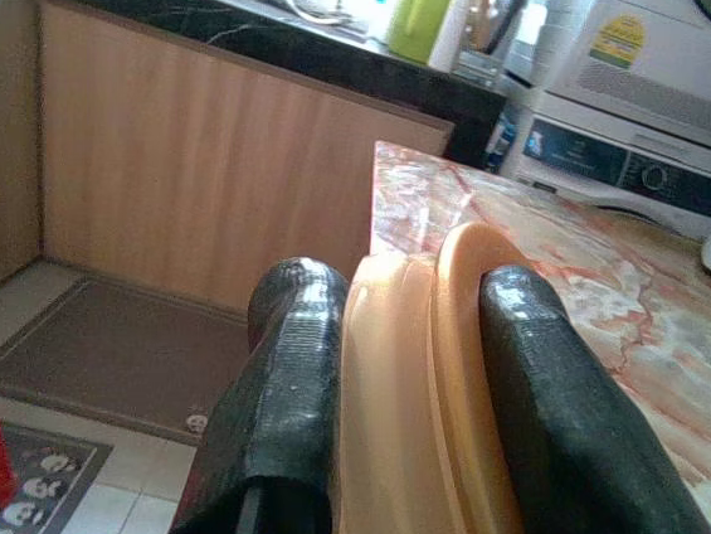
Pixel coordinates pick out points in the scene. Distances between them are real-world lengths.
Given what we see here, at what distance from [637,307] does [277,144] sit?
0.816 m

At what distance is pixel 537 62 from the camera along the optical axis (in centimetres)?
103.2

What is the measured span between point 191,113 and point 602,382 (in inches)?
45.58

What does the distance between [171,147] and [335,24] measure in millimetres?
500

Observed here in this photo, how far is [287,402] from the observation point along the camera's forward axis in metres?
0.062

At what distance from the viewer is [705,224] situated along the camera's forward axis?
101.7 centimetres

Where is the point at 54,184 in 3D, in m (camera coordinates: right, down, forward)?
(-0.694, -0.190, 1.180)

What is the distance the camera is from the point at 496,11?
101.5 cm

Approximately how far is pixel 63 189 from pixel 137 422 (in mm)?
580

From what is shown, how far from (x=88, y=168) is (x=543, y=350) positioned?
128.2 cm

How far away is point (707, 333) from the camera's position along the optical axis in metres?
0.531

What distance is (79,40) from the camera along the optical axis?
1.047 m

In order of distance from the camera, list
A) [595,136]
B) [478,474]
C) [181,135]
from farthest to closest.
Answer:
[181,135] → [595,136] → [478,474]

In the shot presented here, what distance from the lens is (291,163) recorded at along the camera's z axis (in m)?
1.131

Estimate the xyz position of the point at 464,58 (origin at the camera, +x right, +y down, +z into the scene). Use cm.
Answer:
(24.2, -46.0, 109.8)

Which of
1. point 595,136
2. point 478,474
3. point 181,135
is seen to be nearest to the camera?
point 478,474

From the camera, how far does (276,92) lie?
1072 mm

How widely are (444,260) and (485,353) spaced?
1.8 centimetres

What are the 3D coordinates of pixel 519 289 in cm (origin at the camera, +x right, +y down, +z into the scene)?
(2.8, 0.4, 8.5)

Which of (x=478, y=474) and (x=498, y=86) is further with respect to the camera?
(x=498, y=86)

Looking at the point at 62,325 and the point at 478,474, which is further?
the point at 62,325

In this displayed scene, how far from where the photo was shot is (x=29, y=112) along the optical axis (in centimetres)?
108.6

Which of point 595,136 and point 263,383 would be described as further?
point 595,136
